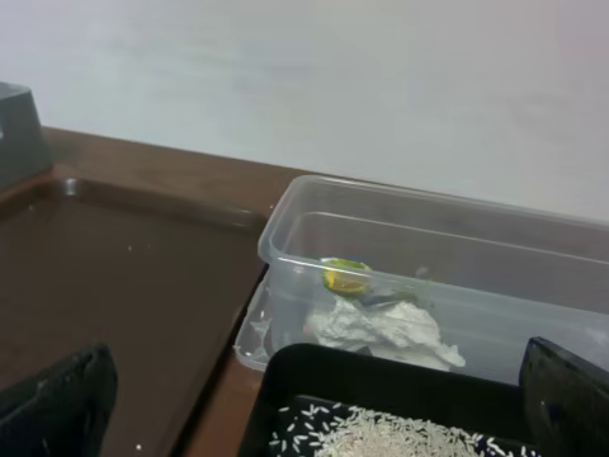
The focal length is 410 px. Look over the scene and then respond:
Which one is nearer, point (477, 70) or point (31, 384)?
point (31, 384)

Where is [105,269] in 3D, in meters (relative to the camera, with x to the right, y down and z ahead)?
(-0.182, 0.038, 0.379)

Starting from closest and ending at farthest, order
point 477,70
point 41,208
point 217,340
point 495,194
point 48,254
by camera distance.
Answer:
point 217,340 → point 48,254 → point 41,208 → point 477,70 → point 495,194

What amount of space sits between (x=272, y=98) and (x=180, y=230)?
244mm

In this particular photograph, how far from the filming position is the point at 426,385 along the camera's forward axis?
260mm

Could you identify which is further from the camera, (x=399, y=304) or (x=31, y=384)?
(x=399, y=304)

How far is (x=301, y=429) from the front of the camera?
260 mm

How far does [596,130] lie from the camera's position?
0.51 metres

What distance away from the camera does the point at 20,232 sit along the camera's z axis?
1.365 ft

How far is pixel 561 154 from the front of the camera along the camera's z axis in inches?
20.80

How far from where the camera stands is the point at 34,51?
625 mm

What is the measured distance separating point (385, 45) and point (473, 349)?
1.287ft

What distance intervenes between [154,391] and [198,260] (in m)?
0.15

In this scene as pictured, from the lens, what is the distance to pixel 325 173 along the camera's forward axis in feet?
2.02

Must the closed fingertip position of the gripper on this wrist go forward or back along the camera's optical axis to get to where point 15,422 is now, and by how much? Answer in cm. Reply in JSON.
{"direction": "back", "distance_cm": 2.6}

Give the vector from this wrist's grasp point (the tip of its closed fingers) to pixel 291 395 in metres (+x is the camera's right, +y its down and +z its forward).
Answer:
(-0.010, 0.078, 0.183)

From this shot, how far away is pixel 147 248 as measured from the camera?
0.41 m

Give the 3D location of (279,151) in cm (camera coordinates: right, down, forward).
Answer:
(-3.7, -11.5, 61.6)

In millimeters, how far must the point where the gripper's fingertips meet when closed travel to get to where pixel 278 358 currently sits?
175

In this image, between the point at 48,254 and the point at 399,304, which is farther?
the point at 48,254

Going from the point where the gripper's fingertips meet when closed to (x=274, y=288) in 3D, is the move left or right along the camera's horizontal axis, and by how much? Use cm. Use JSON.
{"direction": "left", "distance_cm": 2.1}

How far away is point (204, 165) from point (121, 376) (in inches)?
14.87

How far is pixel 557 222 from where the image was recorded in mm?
330

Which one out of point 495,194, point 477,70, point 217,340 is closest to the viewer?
point 217,340

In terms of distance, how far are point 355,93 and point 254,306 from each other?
0.34m

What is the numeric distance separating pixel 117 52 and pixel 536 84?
1.874 feet

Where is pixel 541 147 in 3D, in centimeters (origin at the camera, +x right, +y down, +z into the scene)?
(30.9, -10.5, 53.1)
